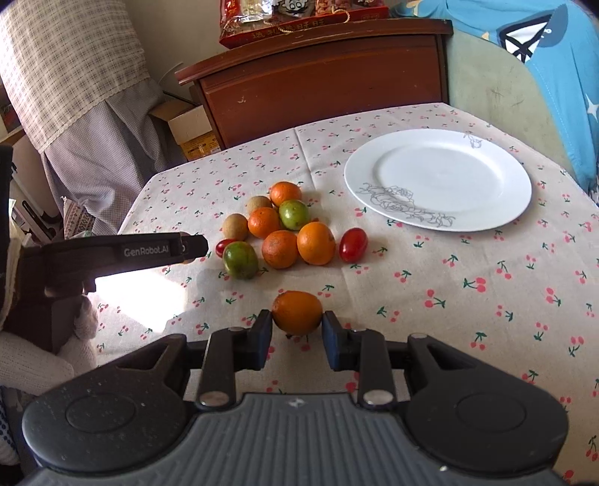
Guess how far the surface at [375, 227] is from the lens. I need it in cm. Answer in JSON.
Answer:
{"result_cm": 23.2}
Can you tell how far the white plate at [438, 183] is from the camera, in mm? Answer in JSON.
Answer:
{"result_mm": 248}
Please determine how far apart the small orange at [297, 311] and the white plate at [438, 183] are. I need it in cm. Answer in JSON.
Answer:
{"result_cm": 20.5}
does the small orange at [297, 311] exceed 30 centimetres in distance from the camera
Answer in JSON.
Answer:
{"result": false}
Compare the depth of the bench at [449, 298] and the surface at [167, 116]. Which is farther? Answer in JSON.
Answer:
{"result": "surface at [167, 116]"}
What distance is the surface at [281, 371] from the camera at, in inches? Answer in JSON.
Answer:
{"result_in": 6.4}
